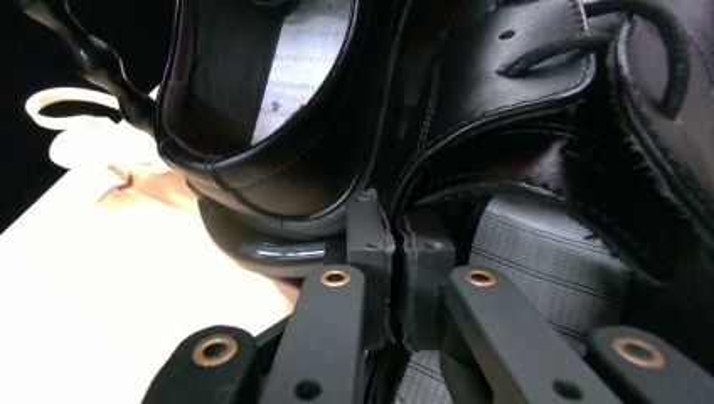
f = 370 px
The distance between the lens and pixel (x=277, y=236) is eight inches.
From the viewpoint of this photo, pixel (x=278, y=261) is eight inches away.
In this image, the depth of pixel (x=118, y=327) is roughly twelve inches.
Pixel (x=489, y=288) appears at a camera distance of three inches.
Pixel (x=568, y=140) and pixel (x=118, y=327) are fourteen inches apart.
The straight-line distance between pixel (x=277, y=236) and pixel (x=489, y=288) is six inches.
